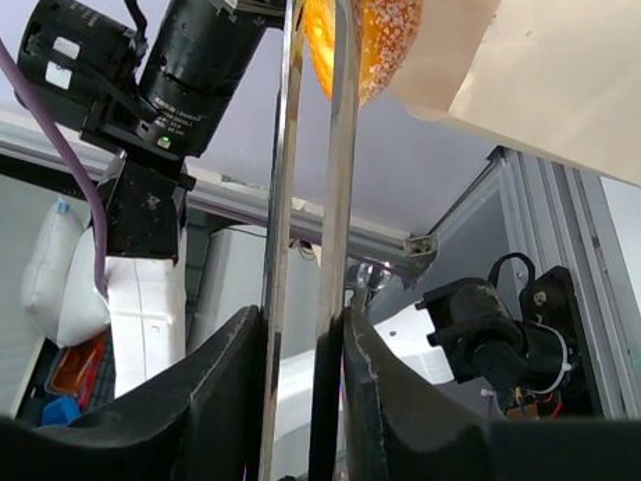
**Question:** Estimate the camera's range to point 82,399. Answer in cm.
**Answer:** Close to 225.1cm.

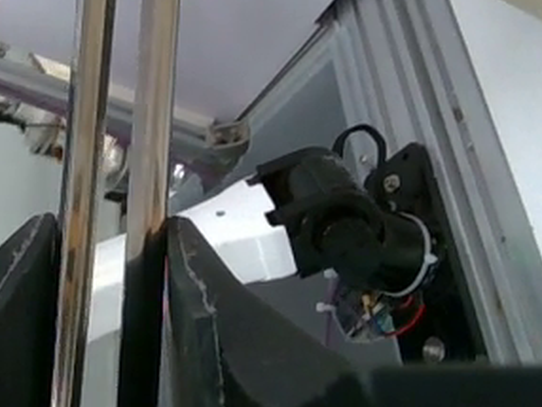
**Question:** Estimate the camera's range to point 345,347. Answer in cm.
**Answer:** Close to 67.2cm.

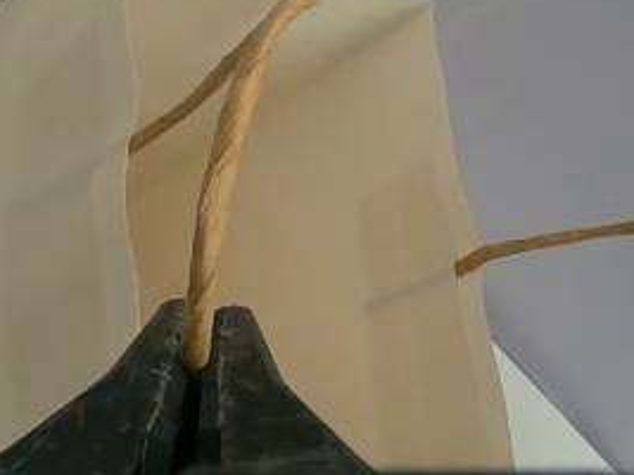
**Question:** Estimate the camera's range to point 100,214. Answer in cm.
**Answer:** Close to 19.6cm.

